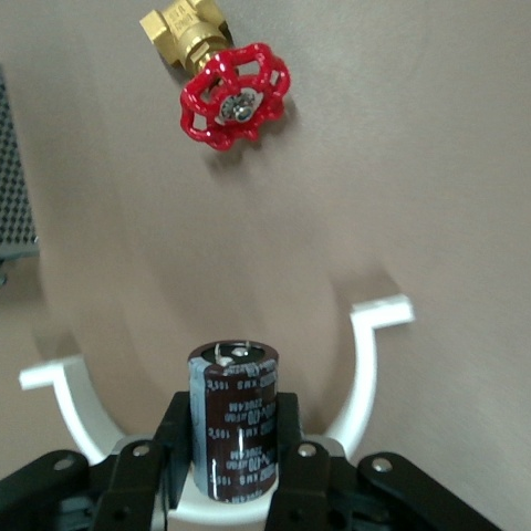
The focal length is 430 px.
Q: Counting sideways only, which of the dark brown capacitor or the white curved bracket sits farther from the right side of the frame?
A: The dark brown capacitor
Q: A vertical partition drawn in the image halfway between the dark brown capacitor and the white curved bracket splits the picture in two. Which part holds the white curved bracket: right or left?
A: Right
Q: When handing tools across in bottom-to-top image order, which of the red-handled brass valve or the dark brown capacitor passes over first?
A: The dark brown capacitor
